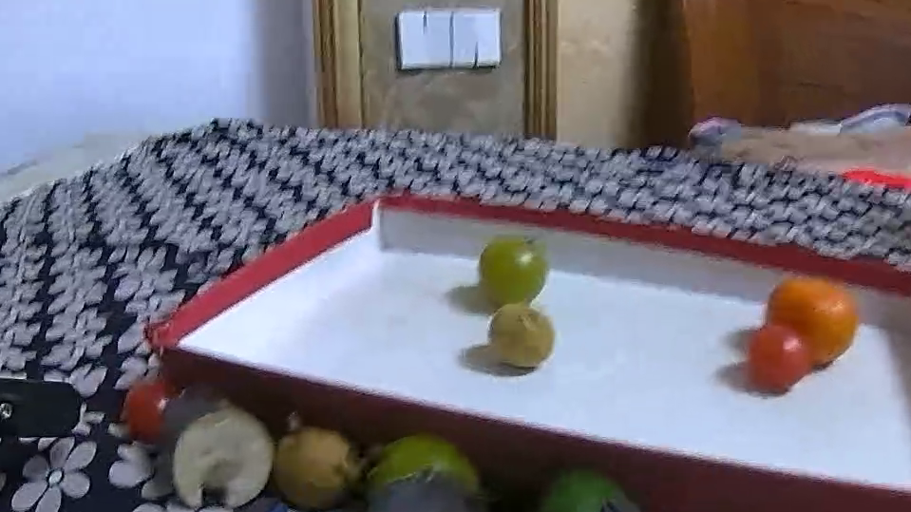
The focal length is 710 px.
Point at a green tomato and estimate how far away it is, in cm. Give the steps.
Position in the image: (513, 267)
Opposite edges: (479, 272), (547, 272)
Span in pixels = 547 − 479 = 68 px
Physical span ≈ 3.3 cm
Distance = focal length × physical span / span in pixels = 710 × 3.3 / 68 = 34.5 cm
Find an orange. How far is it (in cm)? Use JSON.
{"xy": [820, 310], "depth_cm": 27.8}
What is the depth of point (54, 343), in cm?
33.7
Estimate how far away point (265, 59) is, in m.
1.07
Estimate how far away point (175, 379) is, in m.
0.26
